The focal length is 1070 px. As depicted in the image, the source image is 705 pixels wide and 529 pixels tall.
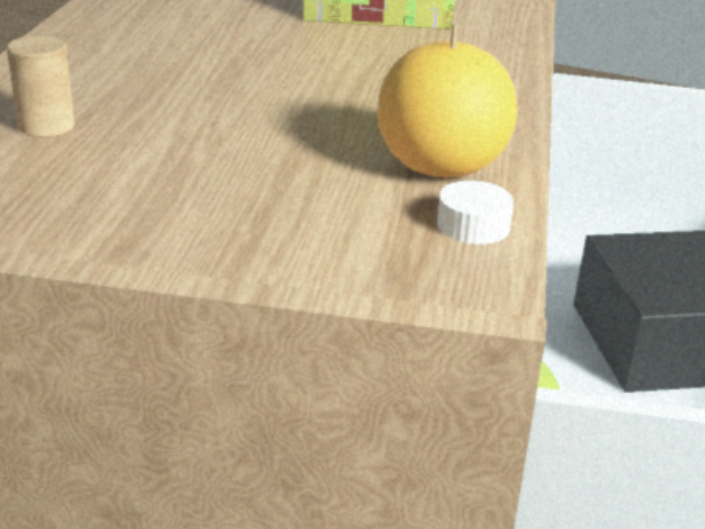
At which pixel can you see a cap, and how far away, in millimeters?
(474, 212), 421 millimeters

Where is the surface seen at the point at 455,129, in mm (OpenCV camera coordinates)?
(42, -55, 441)

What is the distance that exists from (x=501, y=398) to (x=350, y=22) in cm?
33.0

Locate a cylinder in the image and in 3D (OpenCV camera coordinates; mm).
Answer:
(41, 85), at (-136, -78, 479)

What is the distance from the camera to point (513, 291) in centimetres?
39.6

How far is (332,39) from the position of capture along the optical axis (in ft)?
2.04

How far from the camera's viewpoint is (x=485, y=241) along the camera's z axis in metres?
0.43

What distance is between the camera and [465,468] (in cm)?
40.2

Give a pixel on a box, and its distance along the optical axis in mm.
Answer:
(690, 310), 578 mm

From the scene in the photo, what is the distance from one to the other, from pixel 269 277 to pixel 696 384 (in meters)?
0.31

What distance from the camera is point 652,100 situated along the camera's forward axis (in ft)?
2.31

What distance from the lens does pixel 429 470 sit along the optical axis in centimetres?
40.5

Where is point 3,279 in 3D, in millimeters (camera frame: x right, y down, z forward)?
(-126, 5, 393)

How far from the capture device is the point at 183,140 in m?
0.50

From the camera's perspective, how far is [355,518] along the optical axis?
16.71 inches
